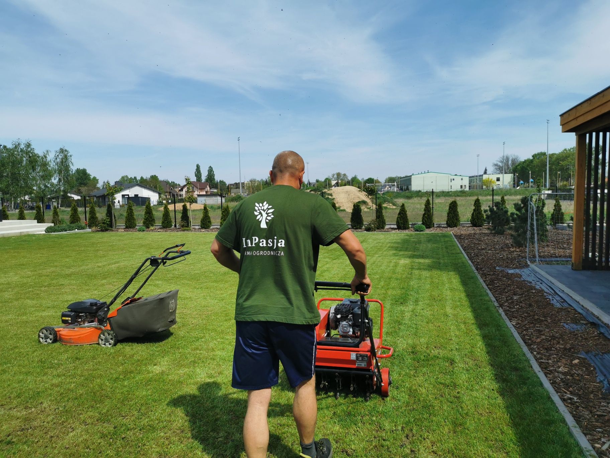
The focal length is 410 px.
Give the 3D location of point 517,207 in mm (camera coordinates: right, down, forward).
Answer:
(6541, -664, 12695)

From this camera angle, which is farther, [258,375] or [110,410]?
[110,410]

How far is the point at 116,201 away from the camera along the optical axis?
52750 mm

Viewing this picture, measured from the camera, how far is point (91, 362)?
4.36 m

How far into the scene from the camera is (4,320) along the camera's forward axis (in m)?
5.84

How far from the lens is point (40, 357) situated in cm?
448

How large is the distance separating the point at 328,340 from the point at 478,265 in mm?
7559

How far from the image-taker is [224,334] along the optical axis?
17.1 feet

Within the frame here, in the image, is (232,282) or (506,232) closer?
(232,282)

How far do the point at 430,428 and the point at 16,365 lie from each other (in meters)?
4.08

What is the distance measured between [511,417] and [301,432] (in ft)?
5.86

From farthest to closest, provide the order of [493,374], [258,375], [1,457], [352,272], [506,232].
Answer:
[506,232], [352,272], [493,374], [1,457], [258,375]

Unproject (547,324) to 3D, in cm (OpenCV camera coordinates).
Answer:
(322, 127, 547)

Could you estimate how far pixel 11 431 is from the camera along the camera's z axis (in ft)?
10.0

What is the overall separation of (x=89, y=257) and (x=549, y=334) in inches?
467

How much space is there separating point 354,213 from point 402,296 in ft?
48.7

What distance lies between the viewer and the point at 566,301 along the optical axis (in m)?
6.49

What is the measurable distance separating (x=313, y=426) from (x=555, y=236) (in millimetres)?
13895

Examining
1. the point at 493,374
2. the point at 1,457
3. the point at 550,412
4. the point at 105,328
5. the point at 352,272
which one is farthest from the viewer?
the point at 352,272

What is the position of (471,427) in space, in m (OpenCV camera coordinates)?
(1.23, 1.47, 3.06)

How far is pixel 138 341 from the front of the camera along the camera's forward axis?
500 centimetres

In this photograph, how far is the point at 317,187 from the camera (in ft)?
150

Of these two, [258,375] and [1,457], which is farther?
[1,457]
